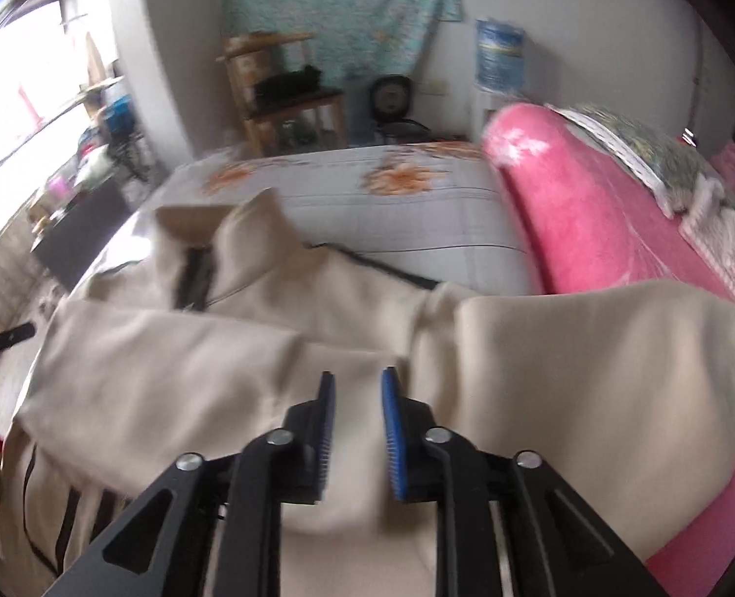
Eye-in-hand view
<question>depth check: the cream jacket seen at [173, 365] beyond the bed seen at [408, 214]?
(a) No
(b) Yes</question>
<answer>(a)</answer>
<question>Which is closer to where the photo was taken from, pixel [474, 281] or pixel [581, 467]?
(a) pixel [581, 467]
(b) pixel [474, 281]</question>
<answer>(a)</answer>
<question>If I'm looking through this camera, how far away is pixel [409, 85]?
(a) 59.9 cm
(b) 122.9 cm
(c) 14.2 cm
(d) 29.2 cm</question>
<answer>(b)</answer>
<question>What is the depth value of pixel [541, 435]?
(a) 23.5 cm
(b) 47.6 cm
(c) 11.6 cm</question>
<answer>(c)</answer>
